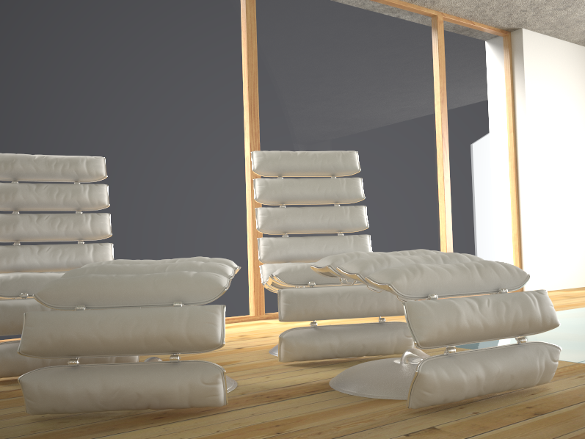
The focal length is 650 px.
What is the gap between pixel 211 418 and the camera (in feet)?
5.82

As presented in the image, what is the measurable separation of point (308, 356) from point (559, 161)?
458 centimetres

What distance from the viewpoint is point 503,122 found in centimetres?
595

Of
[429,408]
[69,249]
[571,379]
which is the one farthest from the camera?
[69,249]

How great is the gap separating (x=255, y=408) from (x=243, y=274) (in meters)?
2.44

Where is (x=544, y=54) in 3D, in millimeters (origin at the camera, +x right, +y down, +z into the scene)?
(2413, -1580, 6133)

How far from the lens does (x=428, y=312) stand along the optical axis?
5.64ft

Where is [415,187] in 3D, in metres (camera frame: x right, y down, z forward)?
(1.00, -0.26, 5.25)

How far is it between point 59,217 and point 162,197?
918 mm

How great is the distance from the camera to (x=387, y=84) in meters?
5.14

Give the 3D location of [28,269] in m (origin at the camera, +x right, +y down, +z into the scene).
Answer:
(-1.20, 0.23, 3.05)

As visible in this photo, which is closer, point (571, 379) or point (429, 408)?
point (429, 408)

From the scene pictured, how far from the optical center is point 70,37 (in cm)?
376

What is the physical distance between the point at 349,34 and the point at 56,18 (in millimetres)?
2160

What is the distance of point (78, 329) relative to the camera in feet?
5.95

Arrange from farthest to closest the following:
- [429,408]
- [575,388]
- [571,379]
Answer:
[571,379], [575,388], [429,408]

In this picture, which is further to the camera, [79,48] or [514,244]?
[514,244]

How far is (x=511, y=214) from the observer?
234 inches

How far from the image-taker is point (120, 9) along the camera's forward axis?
155 inches

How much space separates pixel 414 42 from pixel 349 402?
13.4 ft

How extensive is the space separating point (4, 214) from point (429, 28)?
3791 millimetres

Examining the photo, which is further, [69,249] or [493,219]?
[493,219]

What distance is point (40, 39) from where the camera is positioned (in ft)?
12.0
